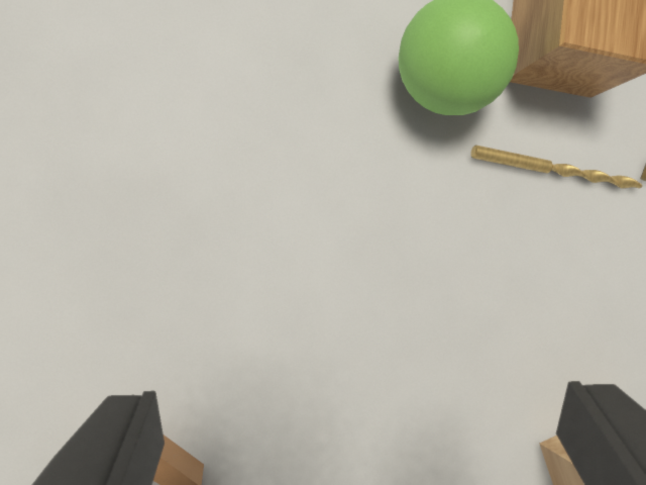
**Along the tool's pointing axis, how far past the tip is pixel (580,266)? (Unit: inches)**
4.7

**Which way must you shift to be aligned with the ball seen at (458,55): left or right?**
right

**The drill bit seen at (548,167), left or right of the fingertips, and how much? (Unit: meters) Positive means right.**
0.089

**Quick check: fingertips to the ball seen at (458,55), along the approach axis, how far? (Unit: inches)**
4.2

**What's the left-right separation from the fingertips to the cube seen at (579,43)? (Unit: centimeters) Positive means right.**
8.5

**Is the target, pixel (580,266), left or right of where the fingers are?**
right

